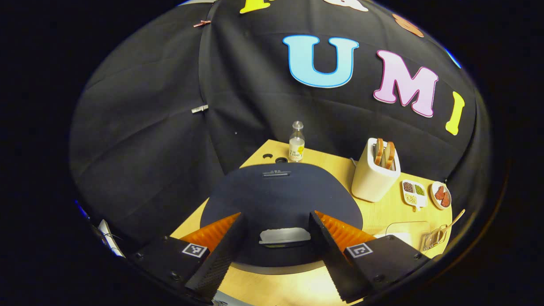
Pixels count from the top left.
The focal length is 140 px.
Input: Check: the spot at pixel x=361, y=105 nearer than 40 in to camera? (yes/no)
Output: yes
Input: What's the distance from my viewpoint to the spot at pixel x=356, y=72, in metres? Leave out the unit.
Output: 0.411
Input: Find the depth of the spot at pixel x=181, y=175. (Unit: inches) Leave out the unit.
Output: 28.7
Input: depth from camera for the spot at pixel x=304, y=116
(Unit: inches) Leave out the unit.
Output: 24.8
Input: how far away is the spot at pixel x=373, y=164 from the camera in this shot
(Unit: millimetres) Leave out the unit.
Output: 334
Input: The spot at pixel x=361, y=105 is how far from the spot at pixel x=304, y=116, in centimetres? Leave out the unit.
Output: 27.5
